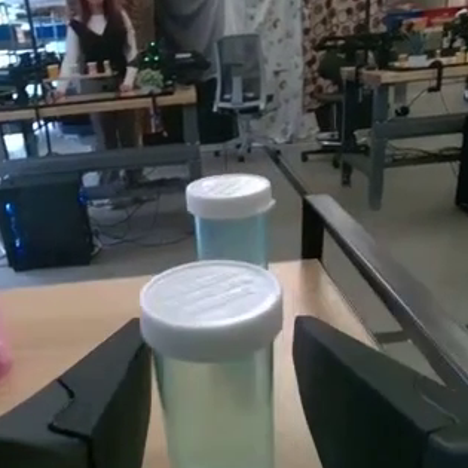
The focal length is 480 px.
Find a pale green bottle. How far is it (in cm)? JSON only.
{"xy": [211, 342], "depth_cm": 8.5}
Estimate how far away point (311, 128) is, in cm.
437.8
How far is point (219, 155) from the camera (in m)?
4.42
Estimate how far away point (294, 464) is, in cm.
13.7
